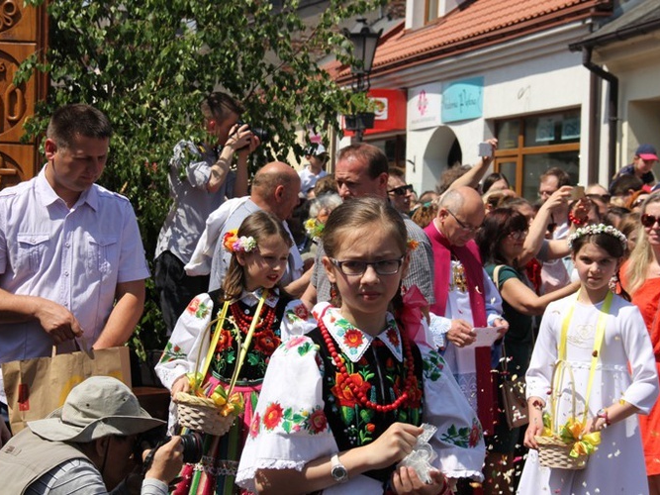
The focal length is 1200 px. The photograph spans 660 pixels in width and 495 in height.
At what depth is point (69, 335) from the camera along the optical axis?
480 cm

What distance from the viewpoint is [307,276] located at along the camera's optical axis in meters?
6.73

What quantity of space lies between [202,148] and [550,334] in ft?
9.16

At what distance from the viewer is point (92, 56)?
846 centimetres

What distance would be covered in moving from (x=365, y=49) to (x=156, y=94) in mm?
8468

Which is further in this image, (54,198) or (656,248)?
(656,248)

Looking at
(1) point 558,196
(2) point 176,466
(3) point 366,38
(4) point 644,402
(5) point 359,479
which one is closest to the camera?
(5) point 359,479

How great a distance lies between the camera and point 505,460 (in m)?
7.55

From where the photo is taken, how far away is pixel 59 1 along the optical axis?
8.17 meters

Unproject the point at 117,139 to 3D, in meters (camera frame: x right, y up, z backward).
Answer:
(-1.42, 0.72, -8.02)

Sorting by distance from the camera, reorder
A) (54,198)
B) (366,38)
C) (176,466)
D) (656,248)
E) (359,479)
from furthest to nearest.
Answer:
(366,38) > (656,248) > (54,198) > (176,466) > (359,479)

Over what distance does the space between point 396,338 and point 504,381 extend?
3906mm

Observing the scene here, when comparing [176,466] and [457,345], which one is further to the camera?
[457,345]

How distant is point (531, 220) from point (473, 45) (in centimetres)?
1127

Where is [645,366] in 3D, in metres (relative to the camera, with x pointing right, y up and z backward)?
(1.59, -0.60, -6.06)

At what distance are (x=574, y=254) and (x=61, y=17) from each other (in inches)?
153

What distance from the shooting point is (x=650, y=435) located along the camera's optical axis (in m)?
7.09

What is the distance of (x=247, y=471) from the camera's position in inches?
134

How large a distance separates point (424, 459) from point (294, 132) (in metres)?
5.83

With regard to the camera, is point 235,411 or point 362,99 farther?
point 362,99

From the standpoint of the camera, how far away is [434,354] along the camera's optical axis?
148 inches

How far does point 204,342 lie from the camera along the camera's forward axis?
5523mm

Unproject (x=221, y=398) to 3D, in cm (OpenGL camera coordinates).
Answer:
(-46, -63, -505)
